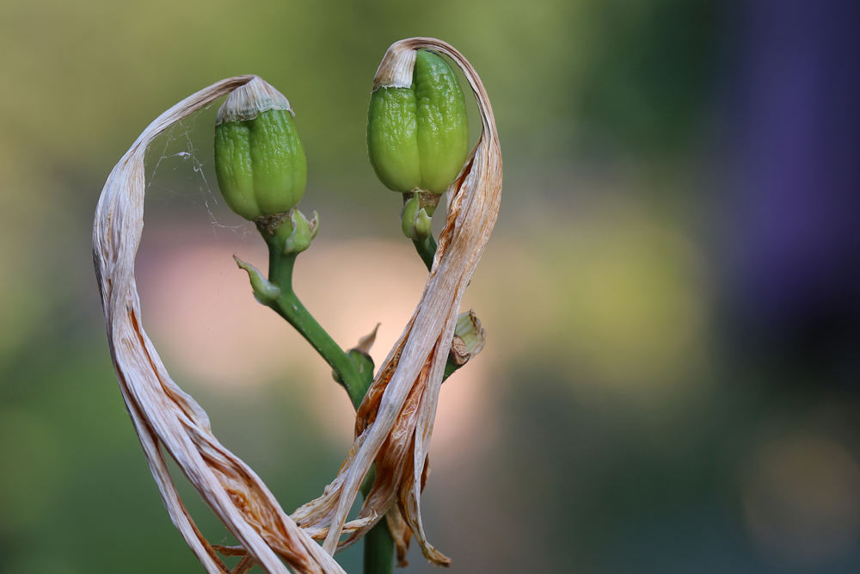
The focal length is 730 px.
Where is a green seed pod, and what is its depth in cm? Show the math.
Location: (258, 151)
Edges: (251, 81), (265, 215)
Span in pixels = sqrt((265 - 251)^2 + (215 - 81)^2) = 135 px
True span ≈ 2.1 cm
Depth = focal length * true span / span in pixels = 730 * 2.1 / 135 = 11.4 cm
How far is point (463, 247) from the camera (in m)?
0.113
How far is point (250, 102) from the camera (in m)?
0.112
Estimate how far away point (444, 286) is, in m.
0.111
